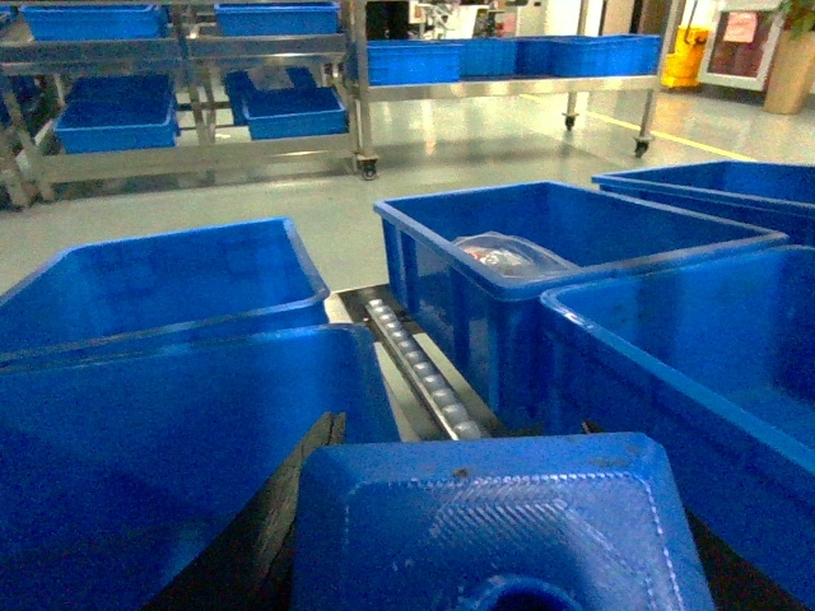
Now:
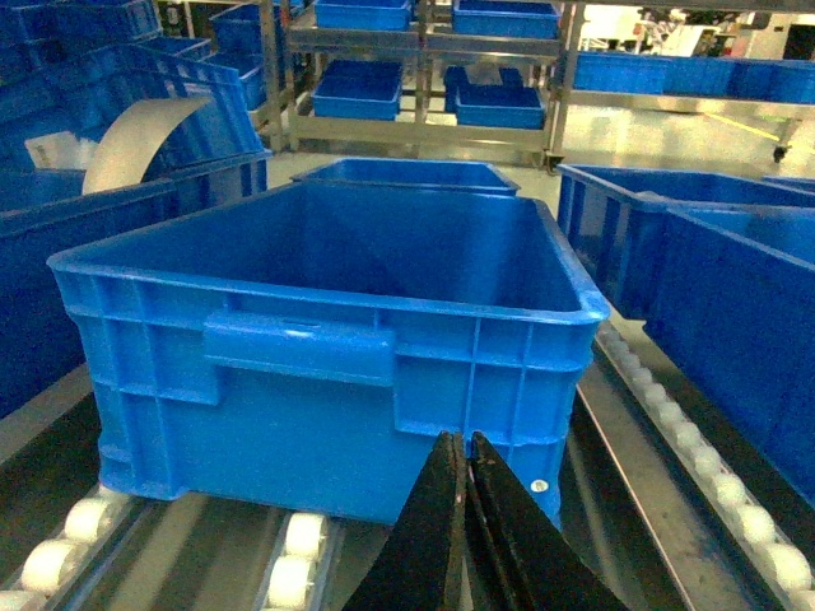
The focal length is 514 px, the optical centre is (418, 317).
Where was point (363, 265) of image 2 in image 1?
[102, 476]
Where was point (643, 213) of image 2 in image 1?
[507, 302]
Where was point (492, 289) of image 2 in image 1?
hidden
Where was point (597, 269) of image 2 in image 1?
[455, 350]
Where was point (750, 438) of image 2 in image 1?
out of view
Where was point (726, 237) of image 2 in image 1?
[653, 370]
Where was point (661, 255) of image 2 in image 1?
[543, 356]
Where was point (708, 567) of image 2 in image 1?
out of view
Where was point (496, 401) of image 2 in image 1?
out of view
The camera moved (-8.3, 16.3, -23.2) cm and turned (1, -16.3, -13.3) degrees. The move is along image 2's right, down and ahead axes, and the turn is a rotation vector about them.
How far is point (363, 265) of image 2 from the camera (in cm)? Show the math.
In image 1: (102, 476)
Lens distortion: small
Corrected for the turn = (102, 476) rotated by (-1, 16.3, 13.3) degrees = (251, 413)
Disparity in y = 413 - 265 = 148 px
Pixels from centre = 413 - 317 = 96 px
Depth = (focal length * move down - pixels from centre * move ahead) / disparity = (514 * 16.3 - 96 * (-23.2)) / 148 = (8378.2 - (-2227.2)) / 148 = 10605.4 / 148 = 71.7 cm
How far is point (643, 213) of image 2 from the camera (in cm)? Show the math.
In image 1: (507, 302)
Lens distortion: small
Corrected for the turn = (507, 302) rotated by (-1, 16.3, 13.3) degrees = (669, 351)
Disparity in y = 351 - 213 = 138 px
Pixels from centre = 351 - 317 = 34 px
Depth = (focal length * move down - pixels from centre * move ahead) / disparity = (514 * 16.3 - 34 * (-23.2)) / 138 = (8378.2 - (-788.8)) / 138 = 9167 / 138 = 66.4 cm
